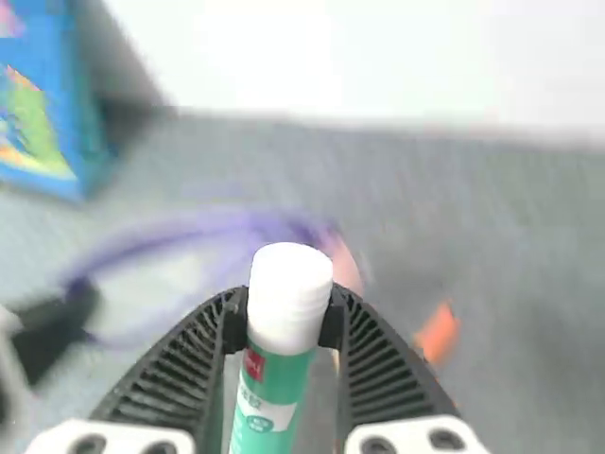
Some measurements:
The estimated depth of pixel (278, 68) from the camera is 45.8 centimeters.
The blue box at (38, 105) and the pouch at (190, 246) sit about 24.8 centimeters from each other.
A string stretched from pixel (326, 187) to pixel (394, 205) would measure 8.2 centimeters.
Judging by eye, the pouch at (190, 246) is 48.2 centimeters from the camera.
Looking through the camera, the blue box at (38, 105) is about 50.2 centimeters away.
Seen from the camera, pixel (355, 215) lies at a depth of 44.9 centimeters.
When pixel (162, 377) and pixel (51, 77) are compared by camera distance, the farther is pixel (51, 77).
